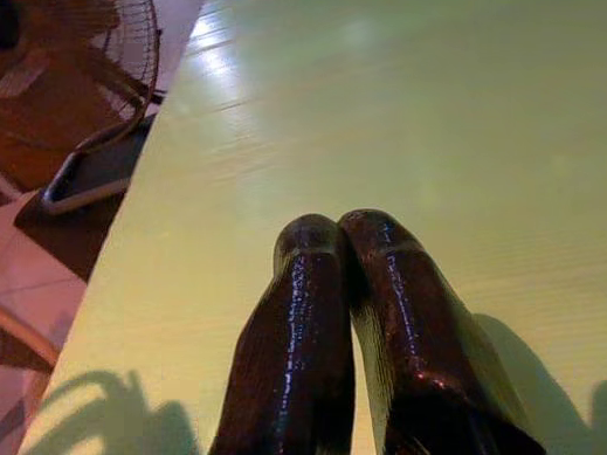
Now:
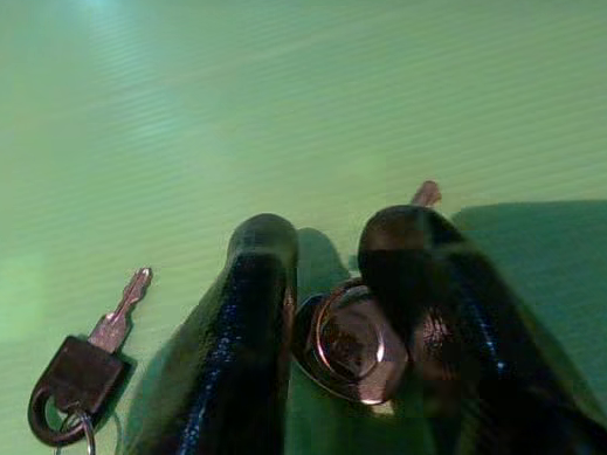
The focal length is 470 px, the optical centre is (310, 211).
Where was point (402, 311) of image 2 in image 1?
on the gripper
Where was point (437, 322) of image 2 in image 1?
on the gripper
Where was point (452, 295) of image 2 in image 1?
on the gripper
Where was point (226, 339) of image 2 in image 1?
on the gripper
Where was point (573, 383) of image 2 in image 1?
on the gripper
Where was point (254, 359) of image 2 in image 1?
on the gripper
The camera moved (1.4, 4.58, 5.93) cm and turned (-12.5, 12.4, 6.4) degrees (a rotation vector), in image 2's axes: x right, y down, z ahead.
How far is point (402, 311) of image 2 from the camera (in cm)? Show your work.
Same point in image 1: it moves with the camera, so can't triangulate
Depth ≈ 9.1 cm
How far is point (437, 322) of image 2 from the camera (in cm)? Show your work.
Same point in image 1: it moves with the camera, so can't triangulate
Depth ≈ 7.2 cm
